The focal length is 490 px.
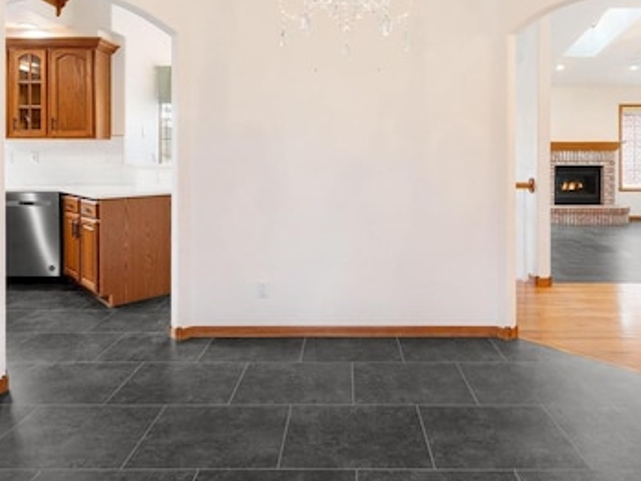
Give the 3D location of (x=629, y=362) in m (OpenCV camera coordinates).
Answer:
(1.92, 0.74, 2.99)

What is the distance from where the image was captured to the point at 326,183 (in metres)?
3.42

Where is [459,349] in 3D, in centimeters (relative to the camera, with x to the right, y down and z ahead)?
(93, 70, 327)

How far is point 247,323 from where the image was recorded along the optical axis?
3.59m

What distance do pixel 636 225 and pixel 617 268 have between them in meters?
5.05

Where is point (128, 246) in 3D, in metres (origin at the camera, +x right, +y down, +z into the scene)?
(-1.59, 0.01, 4.32)

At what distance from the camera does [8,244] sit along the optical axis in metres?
4.80

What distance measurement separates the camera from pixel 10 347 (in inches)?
137

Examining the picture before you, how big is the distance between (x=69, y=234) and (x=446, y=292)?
3.39m

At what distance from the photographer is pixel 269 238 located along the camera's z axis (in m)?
3.51

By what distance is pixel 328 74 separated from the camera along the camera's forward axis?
3318 millimetres

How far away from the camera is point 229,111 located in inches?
133

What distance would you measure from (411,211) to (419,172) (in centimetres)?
28

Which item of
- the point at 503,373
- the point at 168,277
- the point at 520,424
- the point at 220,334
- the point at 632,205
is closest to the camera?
the point at 520,424

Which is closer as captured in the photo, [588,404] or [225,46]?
[588,404]

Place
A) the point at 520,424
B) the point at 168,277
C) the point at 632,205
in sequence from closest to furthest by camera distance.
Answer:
the point at 520,424
the point at 168,277
the point at 632,205

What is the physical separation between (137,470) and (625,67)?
10.2 metres

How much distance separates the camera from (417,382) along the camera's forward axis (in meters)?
2.82

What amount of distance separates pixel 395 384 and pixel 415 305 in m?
0.81

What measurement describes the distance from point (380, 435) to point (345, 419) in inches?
8.6

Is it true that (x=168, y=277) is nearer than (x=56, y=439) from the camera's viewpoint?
No

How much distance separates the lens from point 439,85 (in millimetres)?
3245

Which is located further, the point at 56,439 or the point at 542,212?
the point at 542,212
